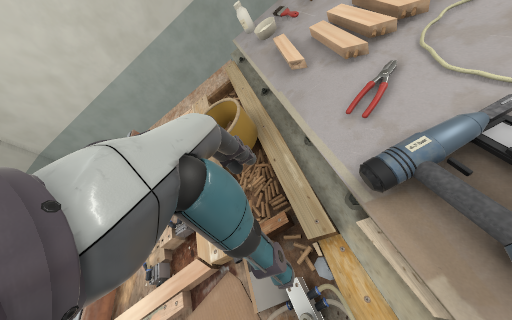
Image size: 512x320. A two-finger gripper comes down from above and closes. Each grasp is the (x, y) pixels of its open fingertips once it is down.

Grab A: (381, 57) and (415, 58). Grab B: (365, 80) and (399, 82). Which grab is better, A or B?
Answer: B

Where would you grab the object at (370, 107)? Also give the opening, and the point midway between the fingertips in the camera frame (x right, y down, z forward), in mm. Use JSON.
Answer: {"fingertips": [[354, 95], [394, 86]], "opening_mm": 83, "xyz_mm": [291, -170, 453]}

